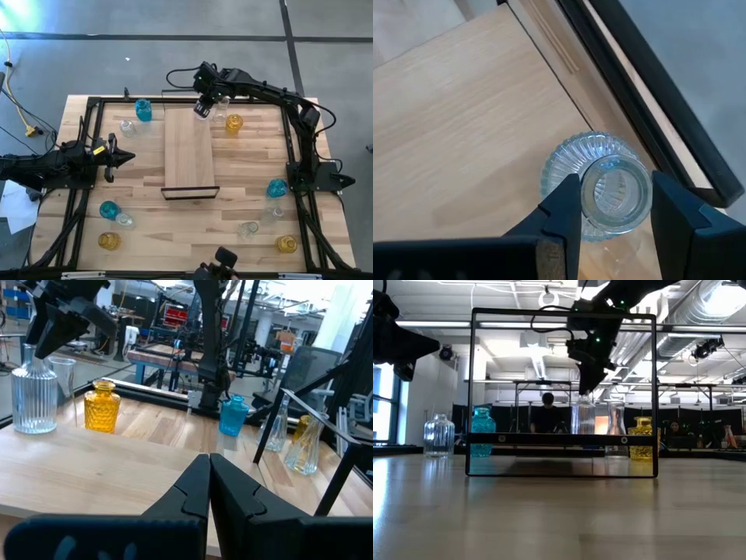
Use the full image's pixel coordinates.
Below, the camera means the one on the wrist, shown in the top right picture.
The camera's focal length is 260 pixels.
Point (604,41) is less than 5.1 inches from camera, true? no
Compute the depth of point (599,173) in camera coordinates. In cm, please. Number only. 10
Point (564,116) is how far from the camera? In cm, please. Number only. 23
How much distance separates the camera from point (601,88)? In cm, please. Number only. 28
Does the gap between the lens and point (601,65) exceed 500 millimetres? no
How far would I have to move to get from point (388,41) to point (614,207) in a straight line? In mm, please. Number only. 289
